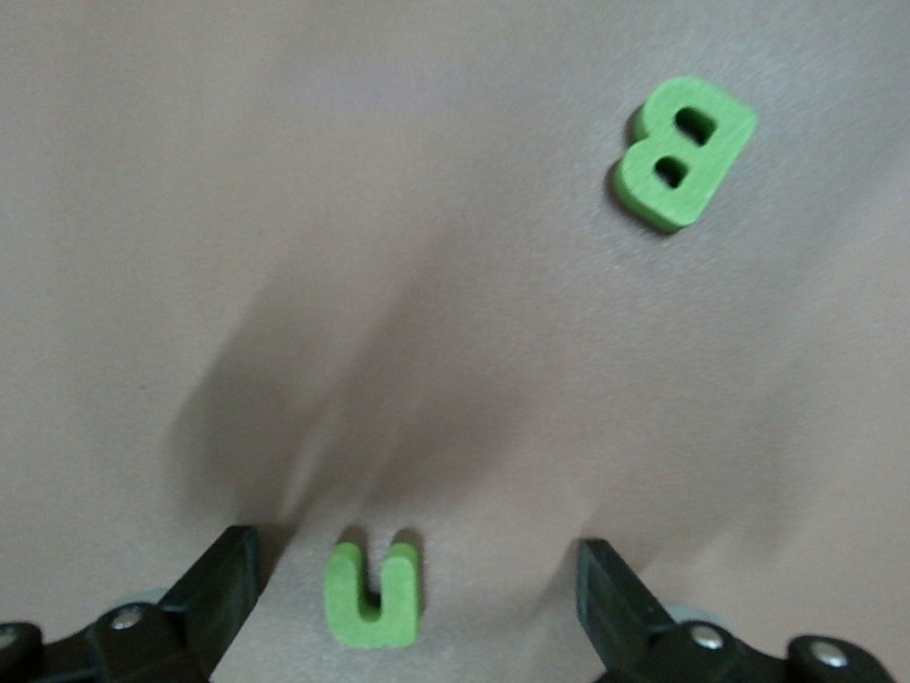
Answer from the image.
Query: What vertical offset, in the gripper frame, lies between the small green letter at pixel (693, 128) and the gripper's approach axis, in inches? Return JSON. Use signs: + is down.
Result: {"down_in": -4.6}
Query: What lateral offset separates the small green letter at pixel (693, 128) from the gripper's fingertips, in inches? Return JSON. Count left as positive.
Result: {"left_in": -2.6}
